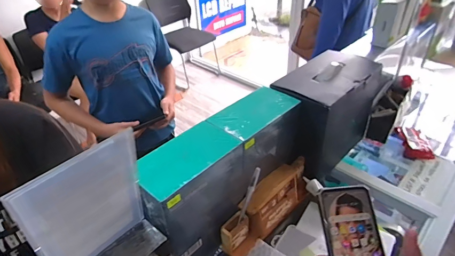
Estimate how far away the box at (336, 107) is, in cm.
71.4
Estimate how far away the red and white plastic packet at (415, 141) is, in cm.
76.4
